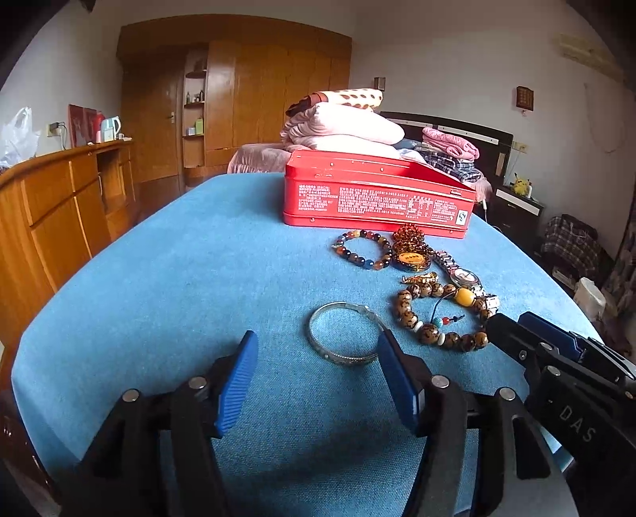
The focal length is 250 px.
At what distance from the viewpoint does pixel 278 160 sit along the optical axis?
1.39 metres

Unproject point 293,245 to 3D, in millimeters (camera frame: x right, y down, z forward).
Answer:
(-23, -25, 233)

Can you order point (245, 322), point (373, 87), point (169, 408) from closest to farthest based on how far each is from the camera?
point (169, 408)
point (245, 322)
point (373, 87)

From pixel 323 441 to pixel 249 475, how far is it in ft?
0.12

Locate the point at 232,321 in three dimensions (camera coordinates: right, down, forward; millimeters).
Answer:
(-53, 31, 143)

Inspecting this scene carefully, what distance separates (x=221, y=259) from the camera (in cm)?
20.3

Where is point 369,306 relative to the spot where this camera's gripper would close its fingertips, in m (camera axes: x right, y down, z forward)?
(0.036, -0.011, 0.035)

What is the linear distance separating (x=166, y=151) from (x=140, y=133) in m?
0.56

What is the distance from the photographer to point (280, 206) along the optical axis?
329 mm

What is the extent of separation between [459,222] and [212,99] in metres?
3.51

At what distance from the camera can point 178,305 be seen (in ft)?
0.49

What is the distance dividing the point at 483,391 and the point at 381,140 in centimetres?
152.5

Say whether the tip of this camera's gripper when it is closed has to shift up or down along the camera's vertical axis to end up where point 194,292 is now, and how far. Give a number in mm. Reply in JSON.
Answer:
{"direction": "up", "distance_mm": 19}

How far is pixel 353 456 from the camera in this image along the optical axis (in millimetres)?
81

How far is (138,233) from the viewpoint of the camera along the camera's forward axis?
24.1 cm

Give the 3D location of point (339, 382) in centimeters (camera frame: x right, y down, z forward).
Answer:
(1.1, 5.6, 11.4)

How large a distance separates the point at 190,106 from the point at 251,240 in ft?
11.97

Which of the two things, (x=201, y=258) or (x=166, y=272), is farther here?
(x=201, y=258)

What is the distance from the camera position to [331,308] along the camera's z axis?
0.16m

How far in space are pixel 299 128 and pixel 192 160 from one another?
8.333 ft

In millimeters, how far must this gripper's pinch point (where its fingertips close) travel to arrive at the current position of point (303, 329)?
16

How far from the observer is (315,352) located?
5.11 inches

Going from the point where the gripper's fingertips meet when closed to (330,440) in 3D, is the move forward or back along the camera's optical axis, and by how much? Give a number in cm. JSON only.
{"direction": "back", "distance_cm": 4.4}

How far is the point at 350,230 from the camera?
27.6cm

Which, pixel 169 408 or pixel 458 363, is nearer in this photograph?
pixel 169 408

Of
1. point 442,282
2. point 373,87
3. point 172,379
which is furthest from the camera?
point 373,87

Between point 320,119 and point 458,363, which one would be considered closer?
point 458,363
